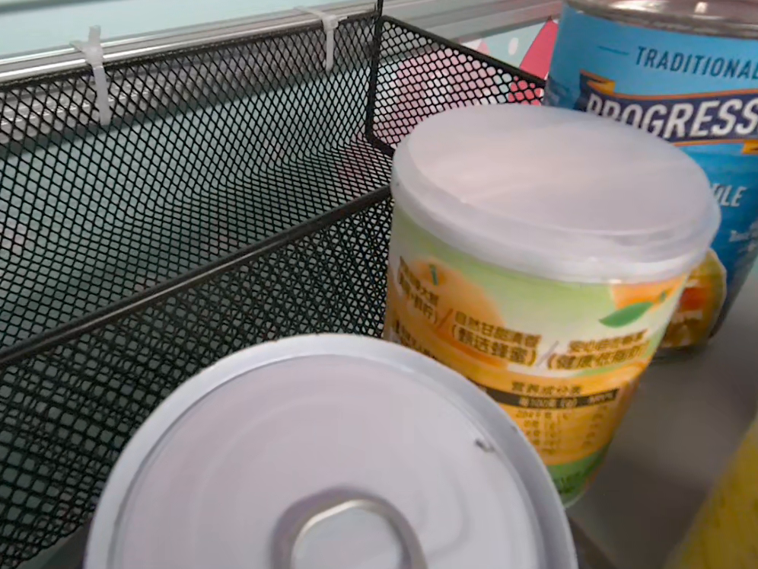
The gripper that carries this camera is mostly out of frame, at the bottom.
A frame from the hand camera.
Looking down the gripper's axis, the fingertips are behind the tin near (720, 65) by 8.1 centimeters.
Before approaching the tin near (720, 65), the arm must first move 10.8 centimeters right and 6.7 centimeters up.
